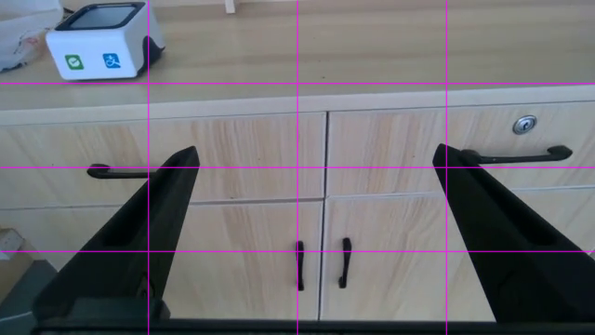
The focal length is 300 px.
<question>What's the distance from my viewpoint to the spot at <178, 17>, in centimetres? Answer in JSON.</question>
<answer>{"value_cm": 60.8}</answer>
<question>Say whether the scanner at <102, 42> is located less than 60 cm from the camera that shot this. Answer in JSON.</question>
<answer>{"value": true}</answer>
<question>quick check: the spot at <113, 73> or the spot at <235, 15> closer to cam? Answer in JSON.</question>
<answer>{"value": "spot at <113, 73>"}</answer>
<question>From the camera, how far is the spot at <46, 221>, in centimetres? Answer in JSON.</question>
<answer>{"value_cm": 46.0}</answer>
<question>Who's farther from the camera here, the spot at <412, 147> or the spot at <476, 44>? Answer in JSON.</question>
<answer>{"value": "spot at <476, 44>"}</answer>
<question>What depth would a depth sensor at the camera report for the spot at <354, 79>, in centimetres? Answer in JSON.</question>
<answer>{"value_cm": 36.9}</answer>
